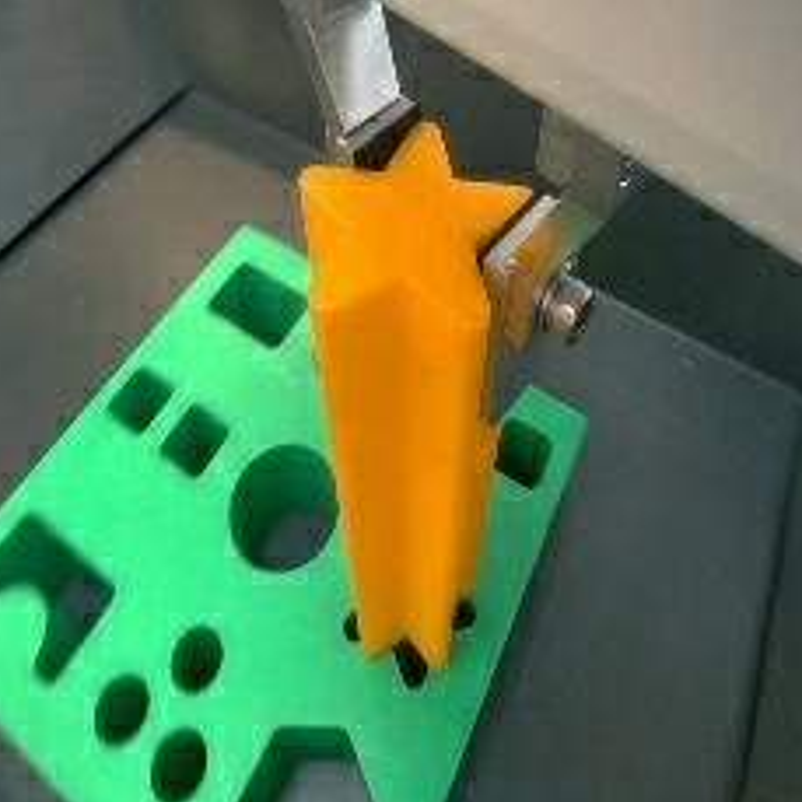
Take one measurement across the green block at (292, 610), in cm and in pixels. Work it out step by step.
Real span ≈ 22.8 cm
Edges: (38, 465), (473, 714)
Span in the image = √((473 − 38)² + (714 − 465)²) = 501 px
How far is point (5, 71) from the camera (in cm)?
41.3
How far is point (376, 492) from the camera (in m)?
0.149
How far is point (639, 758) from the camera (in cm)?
25.9
